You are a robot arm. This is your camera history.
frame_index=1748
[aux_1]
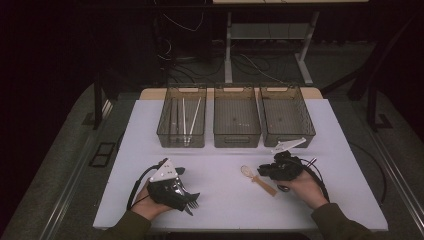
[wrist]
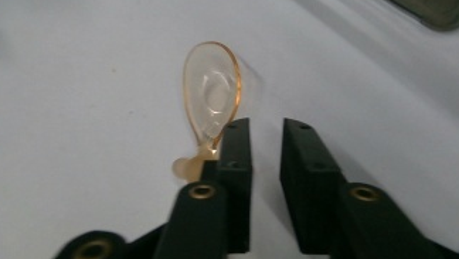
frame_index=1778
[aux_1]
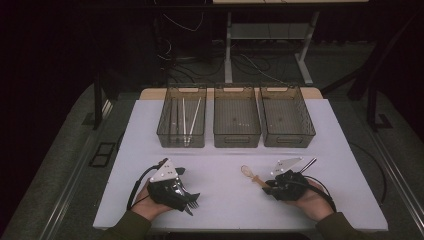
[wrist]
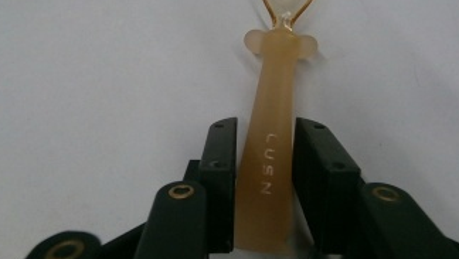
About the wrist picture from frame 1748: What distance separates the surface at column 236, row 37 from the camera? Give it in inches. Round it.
Approximately 6 inches.
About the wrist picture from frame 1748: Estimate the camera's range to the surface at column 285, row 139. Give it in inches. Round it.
Approximately 4 inches.
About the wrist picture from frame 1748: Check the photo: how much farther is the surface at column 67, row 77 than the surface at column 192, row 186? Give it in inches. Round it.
Approximately 4 inches.
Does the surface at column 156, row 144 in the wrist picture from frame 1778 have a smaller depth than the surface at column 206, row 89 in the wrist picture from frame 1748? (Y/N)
Y.
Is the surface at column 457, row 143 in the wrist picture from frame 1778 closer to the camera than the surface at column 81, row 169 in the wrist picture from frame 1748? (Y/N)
Y.
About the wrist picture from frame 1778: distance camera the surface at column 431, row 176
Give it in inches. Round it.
Approximately 4 inches.
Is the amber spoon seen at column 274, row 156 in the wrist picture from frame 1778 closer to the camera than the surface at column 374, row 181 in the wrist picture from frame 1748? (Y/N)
Y.
